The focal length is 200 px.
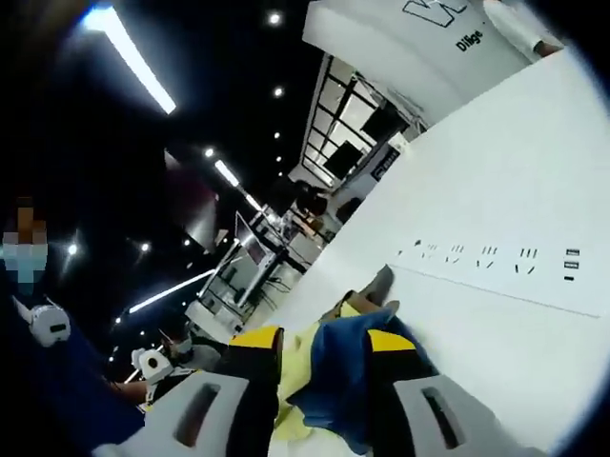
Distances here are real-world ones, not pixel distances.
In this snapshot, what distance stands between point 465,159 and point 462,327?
30.7 centimetres

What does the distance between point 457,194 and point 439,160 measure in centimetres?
19.4

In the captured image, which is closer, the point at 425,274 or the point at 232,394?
the point at 232,394

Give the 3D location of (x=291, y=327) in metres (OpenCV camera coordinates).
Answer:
(-0.059, 0.220, 0.457)

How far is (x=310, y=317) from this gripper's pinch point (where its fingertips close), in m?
0.308

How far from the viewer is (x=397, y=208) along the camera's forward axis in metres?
0.423

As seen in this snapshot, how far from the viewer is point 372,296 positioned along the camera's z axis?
0.240 m

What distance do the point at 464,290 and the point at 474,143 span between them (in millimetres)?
315

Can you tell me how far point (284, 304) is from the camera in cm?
71.4

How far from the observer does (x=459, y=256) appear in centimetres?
17.1

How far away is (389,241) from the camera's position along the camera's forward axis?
1.154 ft

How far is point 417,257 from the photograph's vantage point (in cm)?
24.1

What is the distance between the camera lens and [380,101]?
6.105 feet

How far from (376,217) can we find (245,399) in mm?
512

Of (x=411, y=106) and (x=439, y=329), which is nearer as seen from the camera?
(x=439, y=329)

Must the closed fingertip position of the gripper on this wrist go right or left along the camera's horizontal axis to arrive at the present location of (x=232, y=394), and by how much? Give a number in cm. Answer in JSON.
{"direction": "left", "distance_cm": 3.9}

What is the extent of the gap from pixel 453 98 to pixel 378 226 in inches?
82.08

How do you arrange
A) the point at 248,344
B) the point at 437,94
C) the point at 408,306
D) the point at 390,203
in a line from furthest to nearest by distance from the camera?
the point at 437,94, the point at 390,203, the point at 408,306, the point at 248,344

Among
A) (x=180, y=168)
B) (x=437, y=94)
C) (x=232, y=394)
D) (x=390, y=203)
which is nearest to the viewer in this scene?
(x=232, y=394)

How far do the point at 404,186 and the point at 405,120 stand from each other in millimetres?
2020

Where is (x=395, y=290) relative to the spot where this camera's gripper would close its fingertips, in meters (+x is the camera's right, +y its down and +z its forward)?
(0.089, 0.011, 0.108)

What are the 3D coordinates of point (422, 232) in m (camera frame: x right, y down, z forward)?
(0.158, -0.008, 0.269)

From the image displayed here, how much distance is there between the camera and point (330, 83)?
293.6cm

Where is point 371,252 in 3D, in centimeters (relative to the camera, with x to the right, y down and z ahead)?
(11.1, 2.9, 38.9)

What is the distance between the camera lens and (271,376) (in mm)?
63

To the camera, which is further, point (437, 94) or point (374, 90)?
point (374, 90)

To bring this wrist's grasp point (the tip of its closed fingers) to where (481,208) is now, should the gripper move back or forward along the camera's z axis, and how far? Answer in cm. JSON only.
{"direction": "forward", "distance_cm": 4.8}
